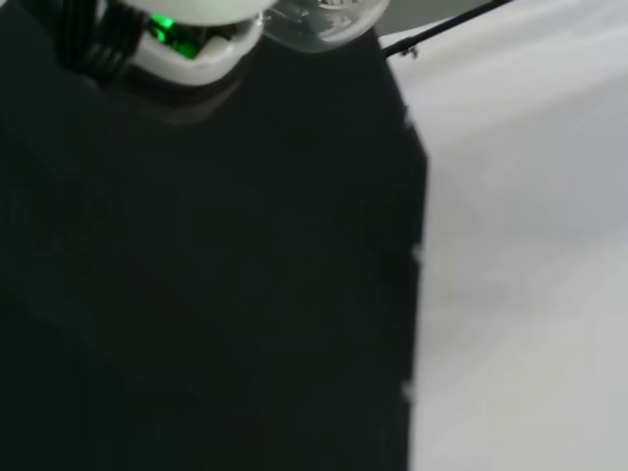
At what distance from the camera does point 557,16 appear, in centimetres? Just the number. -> 123.5
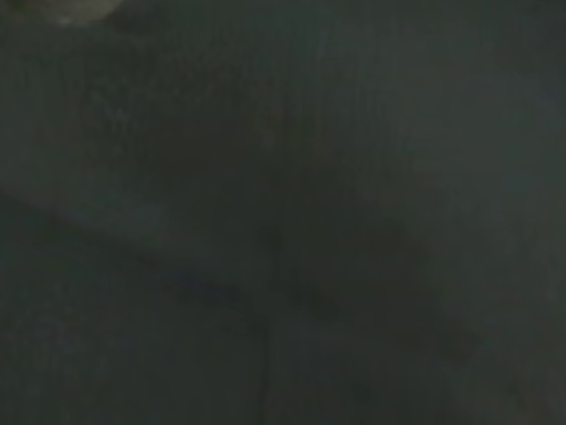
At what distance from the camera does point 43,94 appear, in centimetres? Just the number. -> 34.9
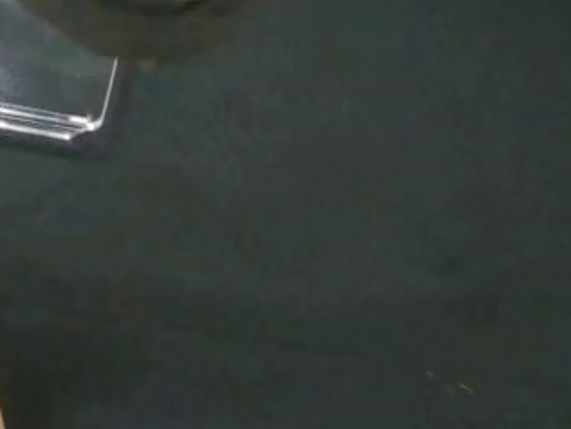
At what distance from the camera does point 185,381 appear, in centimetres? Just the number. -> 38.9
